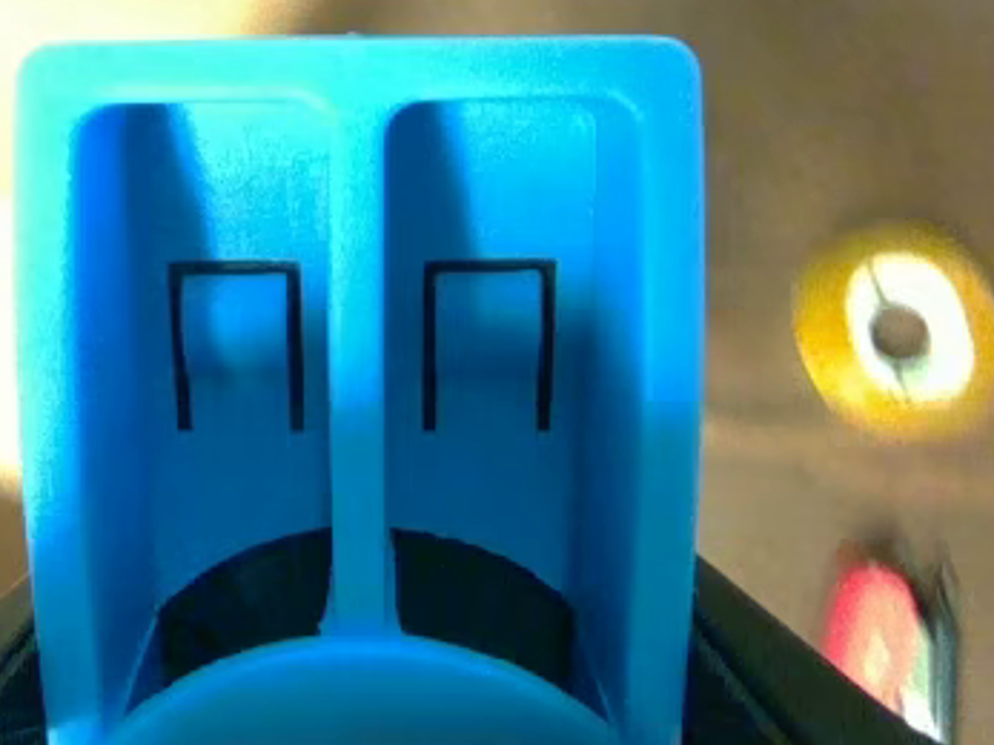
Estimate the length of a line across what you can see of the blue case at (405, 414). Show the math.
Real size: about 5.1 cm
Edge pixels: (24, 414), (697, 414)
Size in pixels = 697 - 24 = 673 px
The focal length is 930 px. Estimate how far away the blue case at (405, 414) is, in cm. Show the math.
Distance = focal length * real size / size in pixels = 930 * 5.1 / 673 = 7.0 cm
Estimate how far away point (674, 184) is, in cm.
6.9
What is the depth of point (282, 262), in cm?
7.8
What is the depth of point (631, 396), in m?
0.072
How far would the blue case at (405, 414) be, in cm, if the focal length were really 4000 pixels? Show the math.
Distance = focal length * real size / size in pixels = 4000 * 5.1 / 673 = 30.3 cm
